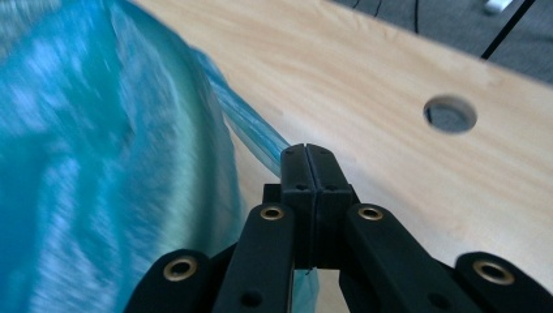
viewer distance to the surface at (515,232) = 228 mm
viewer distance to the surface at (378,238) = 63 mm
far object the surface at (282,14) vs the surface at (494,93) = the surface at (282,14)
